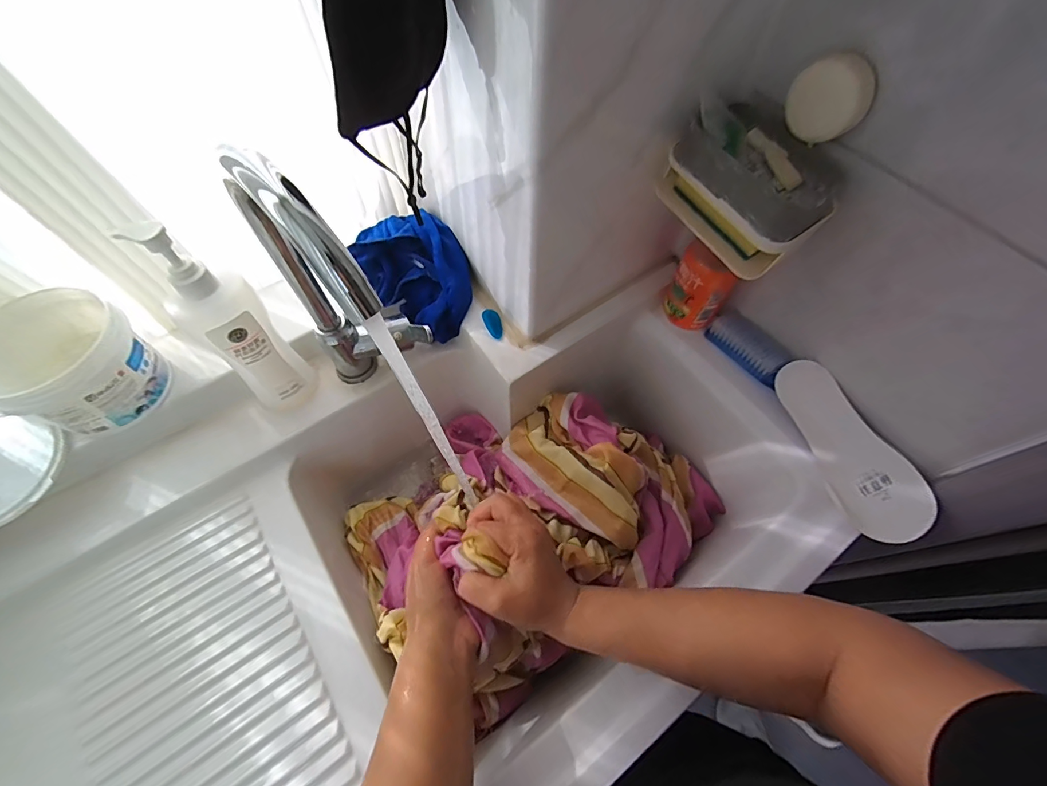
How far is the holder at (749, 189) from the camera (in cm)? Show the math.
Endpoints: (700, 100), (823, 223)
Real size ≈ 15.0 cm
Size in pixels = √((823 − 700)² + (223 − 100)²) = 174 px
Focal length ≈ 450 px
Depth = focal length × real size / size in pixels = 450 × 15.0 / 174 = 38.8 cm
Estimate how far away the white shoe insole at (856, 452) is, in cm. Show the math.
Endpoints: (788, 363), (917, 539)
Real size ≈ 22.1 cm
Size in pixels = √((917 − 788)² + (539 − 363)²) = 218 px
Depth = focal length × real size / size in pixels = 450 × 22.1 / 218 = 45.6 cm
